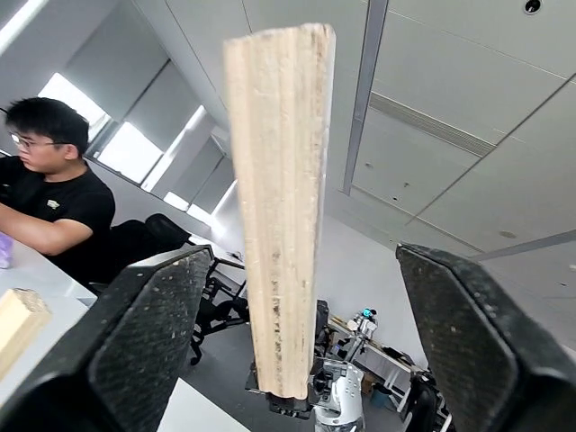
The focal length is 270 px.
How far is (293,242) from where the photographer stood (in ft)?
0.317

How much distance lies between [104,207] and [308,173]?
1248 millimetres

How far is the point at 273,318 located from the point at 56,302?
77.7 cm

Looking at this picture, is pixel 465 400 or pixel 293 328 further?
pixel 293 328

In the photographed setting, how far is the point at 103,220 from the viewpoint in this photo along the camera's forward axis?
3.497 feet

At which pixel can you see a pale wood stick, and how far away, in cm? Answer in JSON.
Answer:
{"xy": [281, 207], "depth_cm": 9.1}

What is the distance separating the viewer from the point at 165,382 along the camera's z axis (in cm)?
6.9

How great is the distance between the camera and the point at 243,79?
79mm

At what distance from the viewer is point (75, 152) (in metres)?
1.017

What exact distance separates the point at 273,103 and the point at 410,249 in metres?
0.063

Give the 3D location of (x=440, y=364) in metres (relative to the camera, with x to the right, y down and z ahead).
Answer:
(0.037, 0.034, 0.071)

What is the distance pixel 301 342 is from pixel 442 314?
0.072 m

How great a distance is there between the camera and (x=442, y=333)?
7.0 centimetres

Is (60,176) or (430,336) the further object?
(60,176)

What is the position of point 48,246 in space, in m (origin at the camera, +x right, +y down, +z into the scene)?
(-0.788, 0.039, 0.862)

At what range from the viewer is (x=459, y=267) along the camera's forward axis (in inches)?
2.65

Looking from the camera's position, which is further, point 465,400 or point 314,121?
point 314,121

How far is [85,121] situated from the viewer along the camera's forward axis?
3.387ft
